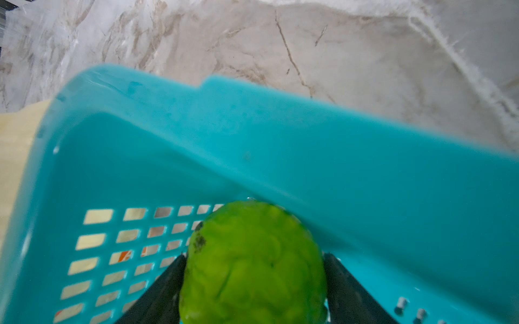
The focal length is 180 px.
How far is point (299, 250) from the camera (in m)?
0.074
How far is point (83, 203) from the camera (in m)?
0.069
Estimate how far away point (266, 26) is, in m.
0.149
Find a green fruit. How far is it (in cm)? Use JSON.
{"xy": [255, 278], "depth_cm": 6.5}
